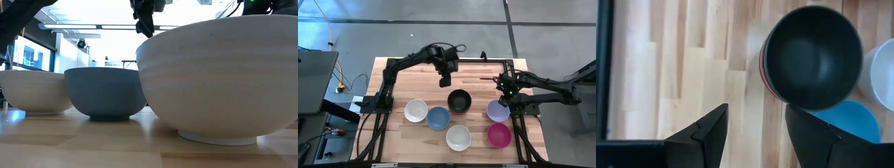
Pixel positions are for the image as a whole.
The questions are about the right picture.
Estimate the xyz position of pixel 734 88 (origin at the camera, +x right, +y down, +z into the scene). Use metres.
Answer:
(-0.025, 0.008, 0.336)

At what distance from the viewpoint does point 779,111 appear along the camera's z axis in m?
0.35

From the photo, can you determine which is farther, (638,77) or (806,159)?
(638,77)

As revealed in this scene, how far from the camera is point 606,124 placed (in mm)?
304

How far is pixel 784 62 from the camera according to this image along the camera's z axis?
28.0 cm

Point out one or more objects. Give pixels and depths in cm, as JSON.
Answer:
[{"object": "light blue bowl", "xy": [848, 121], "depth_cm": 33.8}, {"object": "black bowl", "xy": [812, 51], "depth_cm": 27.9}]

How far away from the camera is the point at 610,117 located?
0.31 metres

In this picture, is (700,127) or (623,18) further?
(623,18)

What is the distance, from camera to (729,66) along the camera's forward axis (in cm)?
33.5

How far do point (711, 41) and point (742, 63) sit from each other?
0.08m

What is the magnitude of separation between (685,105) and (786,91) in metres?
0.21

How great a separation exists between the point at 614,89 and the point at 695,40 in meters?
0.20

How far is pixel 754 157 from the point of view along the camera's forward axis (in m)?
0.34

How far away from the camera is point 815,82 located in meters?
0.28

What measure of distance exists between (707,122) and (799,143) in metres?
0.05

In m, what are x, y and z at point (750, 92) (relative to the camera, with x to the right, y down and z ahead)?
(0.011, 0.015, 0.340)

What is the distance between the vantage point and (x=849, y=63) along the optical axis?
0.797ft

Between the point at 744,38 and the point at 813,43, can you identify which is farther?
the point at 744,38
